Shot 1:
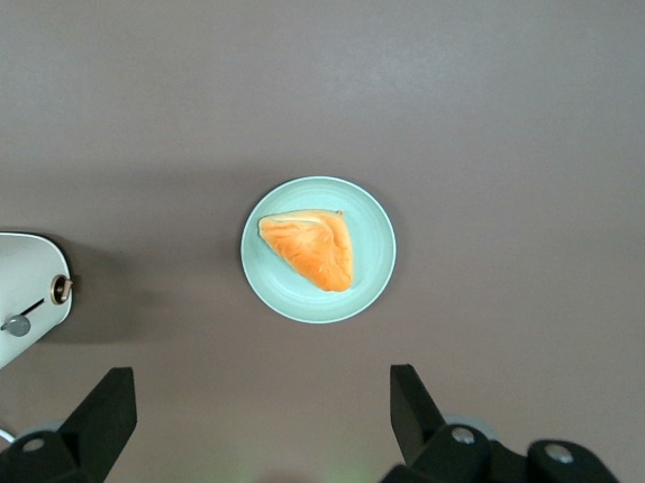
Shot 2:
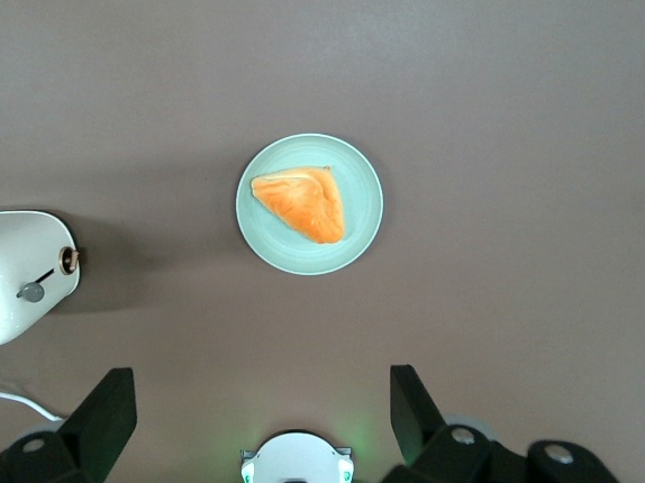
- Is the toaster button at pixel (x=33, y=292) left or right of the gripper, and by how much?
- left by 29.1 cm
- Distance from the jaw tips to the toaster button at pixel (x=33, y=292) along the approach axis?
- 32.8 cm
